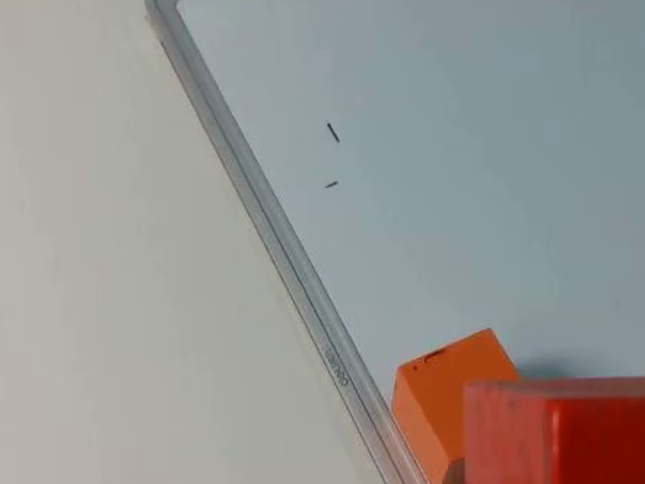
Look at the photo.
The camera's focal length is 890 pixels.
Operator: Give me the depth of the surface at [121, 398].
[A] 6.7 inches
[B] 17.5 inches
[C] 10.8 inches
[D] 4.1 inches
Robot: B
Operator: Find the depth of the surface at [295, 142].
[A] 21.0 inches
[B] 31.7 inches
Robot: A
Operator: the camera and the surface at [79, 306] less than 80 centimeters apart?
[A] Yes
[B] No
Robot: A
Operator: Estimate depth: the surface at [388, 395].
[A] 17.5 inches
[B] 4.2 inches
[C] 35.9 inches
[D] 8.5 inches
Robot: A
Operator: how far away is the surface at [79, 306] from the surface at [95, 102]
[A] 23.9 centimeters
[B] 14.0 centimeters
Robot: B
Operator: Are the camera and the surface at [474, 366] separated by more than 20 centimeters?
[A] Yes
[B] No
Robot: A
